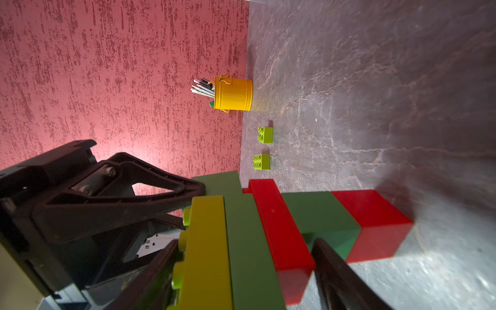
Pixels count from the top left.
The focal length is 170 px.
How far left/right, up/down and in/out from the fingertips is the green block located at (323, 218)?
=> Travel 4.5 cm to the right, 0.8 cm up and 1.4 cm forward.
